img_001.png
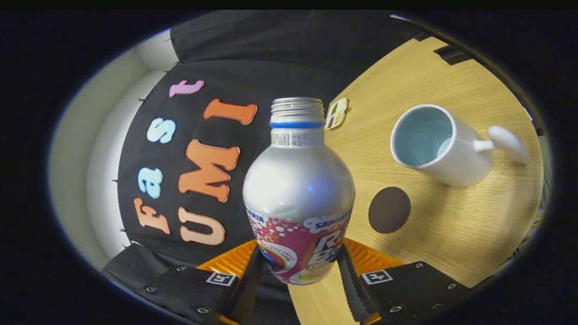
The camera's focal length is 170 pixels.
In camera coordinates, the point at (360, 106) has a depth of 42.2 cm.
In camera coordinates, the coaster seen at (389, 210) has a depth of 23.6 cm.
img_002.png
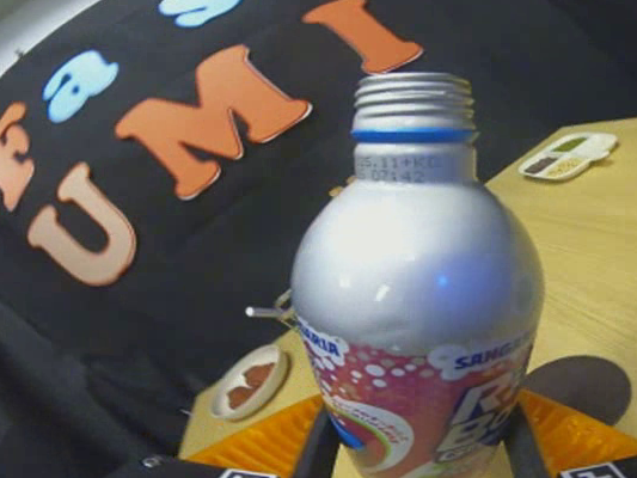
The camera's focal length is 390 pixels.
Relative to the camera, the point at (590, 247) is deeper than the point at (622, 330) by 9.5 cm.
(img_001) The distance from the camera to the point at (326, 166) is 8.4 cm.
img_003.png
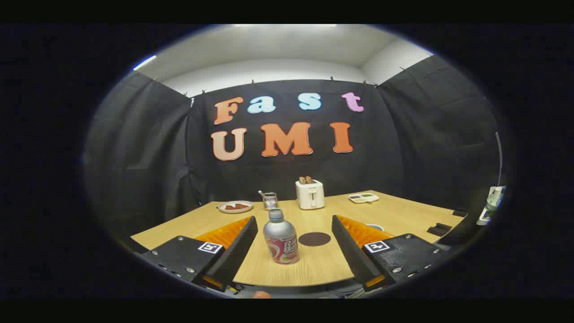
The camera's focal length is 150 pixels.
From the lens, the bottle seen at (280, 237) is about 25.3 cm away.
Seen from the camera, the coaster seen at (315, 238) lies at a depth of 39.5 cm.
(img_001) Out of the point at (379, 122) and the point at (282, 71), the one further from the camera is the point at (282, 71).
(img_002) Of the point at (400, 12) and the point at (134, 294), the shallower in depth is the point at (400, 12).
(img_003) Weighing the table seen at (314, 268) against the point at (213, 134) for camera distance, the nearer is the table seen at (314, 268).
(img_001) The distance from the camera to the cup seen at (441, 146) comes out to 15.5 cm.
